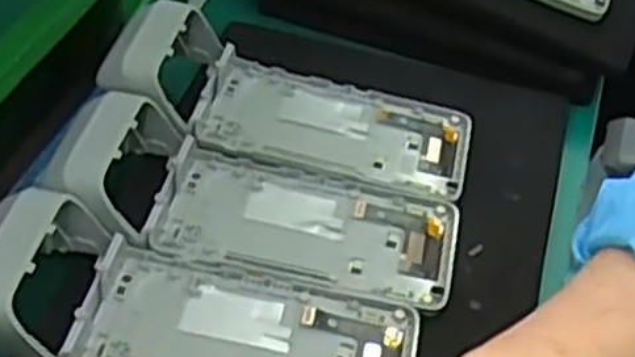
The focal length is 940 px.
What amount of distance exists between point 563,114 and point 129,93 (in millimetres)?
291

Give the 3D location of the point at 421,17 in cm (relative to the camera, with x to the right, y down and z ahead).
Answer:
(6.9, -10.7, 62.4)

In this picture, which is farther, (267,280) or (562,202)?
(562,202)

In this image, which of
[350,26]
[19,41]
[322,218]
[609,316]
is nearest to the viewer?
[609,316]

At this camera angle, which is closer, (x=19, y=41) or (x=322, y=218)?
(x=19, y=41)

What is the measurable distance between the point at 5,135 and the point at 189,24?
0.130m

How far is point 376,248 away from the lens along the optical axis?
20.51 inches

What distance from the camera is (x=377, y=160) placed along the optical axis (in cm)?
56.0

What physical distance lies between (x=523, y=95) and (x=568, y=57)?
0.038 metres

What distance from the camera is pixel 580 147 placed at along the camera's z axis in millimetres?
649

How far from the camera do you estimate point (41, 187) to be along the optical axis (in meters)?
0.479

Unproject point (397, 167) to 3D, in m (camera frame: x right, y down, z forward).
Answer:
(0.048, -0.007, 0.561)

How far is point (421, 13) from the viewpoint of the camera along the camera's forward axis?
62.3 cm

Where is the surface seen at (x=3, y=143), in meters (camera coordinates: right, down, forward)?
(-0.189, -0.021, 0.568)

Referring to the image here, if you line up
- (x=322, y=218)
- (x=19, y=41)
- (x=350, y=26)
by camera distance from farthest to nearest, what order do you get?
(x=350, y=26)
(x=322, y=218)
(x=19, y=41)

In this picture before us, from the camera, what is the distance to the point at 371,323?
487 mm

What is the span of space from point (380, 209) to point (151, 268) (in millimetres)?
134

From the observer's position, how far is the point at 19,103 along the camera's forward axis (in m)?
0.567

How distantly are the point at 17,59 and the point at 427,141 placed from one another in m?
0.247

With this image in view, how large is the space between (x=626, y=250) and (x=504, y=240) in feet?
0.553

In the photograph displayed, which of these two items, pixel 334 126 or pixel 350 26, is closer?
pixel 334 126

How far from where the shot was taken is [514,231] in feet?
1.790

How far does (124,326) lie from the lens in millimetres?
472
